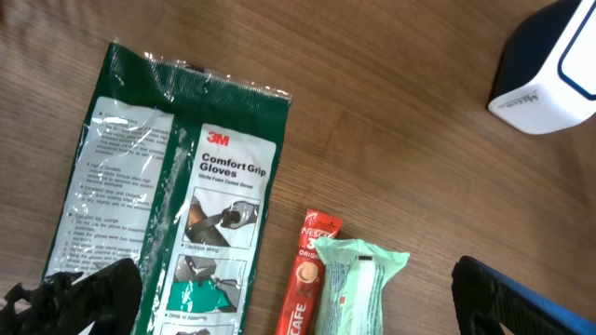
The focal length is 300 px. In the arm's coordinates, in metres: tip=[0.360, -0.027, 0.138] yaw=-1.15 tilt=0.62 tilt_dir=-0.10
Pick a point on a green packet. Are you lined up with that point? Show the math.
Green packet: at (179, 148)
Spot straight below the gripper: (235, 226)
Offset right in the image ≈ -0.041 m
Offset up in the image ≈ 0.056 m
Image right, in the arm's axes = (cos(yaw), sin(yaw)) = (cos(-1.15), sin(-1.15)) = (0.408, -0.913)
Image up, in the arm's axes = (-sin(yaw), cos(yaw)) = (0.913, 0.408)
Move = offset right · image right + offset up · image up = -0.041 · (0.408, -0.913) + 0.056 · (0.913, 0.408) = (0.034, 0.060) m
New position = tip + move = (0.360, -0.027) + (0.034, 0.060) = (0.394, 0.033) m
Distance to move = √(0.034² + 0.060²) = 0.069 m
Lined up (within 0.02 m)? 0.069 ≥ 0.02, so no
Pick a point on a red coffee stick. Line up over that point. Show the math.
Red coffee stick: at (321, 223)
Spot straight below the gripper: (235, 226)
Offset right in the image ≈ 0.072 m
Offset up in the image ≈ 0.000 m
Image right, in the arm's axes = (cos(yaw), sin(yaw)) = (cos(-1.15), sin(-1.15)) = (0.408, -0.913)
Image up, in the arm's axes = (-sin(yaw), cos(yaw)) = (0.913, 0.408)
Move = offset right · image right + offset up · image up = 0.072 · (0.408, -0.913) + 0.000 · (0.913, 0.408) = (0.029, -0.066) m
New position = tip + move = (0.360, -0.027) + (0.029, -0.066) = (0.389, -0.093) m
Distance to move = √(0.029² + (-0.066)²) = 0.072 m
Lined up to begin with (within 0.02 m)? 0.072 ≥ 0.02, so no
